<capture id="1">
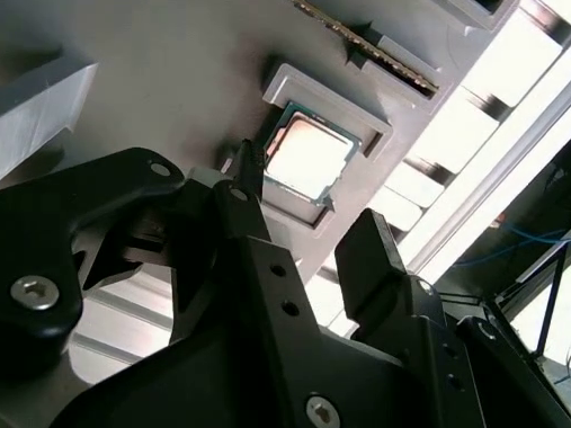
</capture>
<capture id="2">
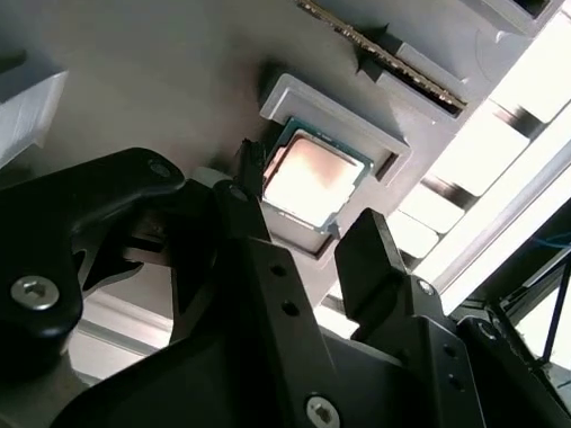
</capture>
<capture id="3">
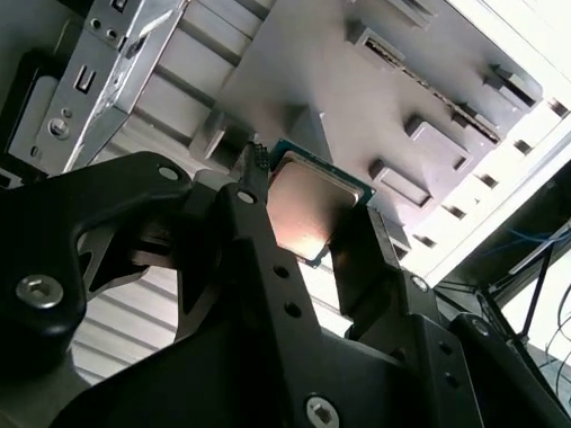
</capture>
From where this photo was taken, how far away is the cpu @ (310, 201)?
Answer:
15.6 centimetres
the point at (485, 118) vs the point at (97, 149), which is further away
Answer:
the point at (485, 118)
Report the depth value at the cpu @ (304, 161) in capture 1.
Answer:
20.1 centimetres
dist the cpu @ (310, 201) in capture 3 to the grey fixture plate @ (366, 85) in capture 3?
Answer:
22.9 centimetres
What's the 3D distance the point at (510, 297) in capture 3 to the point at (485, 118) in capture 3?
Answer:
120.5 centimetres
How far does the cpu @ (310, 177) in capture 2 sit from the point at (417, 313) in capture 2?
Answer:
7.7 centimetres
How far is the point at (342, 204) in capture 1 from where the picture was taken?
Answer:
22.7 centimetres
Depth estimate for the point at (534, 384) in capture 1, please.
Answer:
10.0 centimetres
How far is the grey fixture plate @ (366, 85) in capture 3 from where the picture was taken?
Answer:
35.5 centimetres
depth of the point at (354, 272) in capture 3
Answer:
14.2 centimetres
